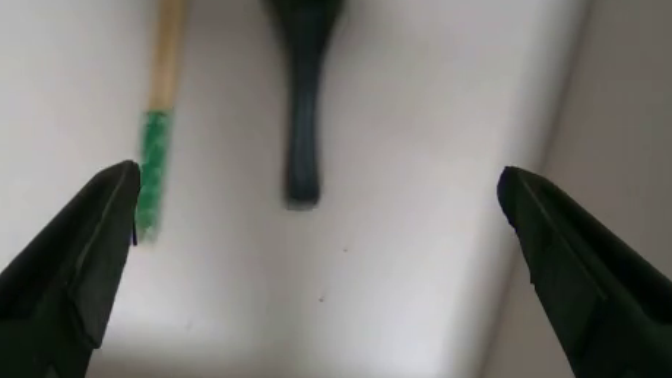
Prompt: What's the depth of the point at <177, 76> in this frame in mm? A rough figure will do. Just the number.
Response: 254

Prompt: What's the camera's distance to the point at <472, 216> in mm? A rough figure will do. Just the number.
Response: 304

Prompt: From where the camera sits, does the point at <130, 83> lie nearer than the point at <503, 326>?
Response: yes

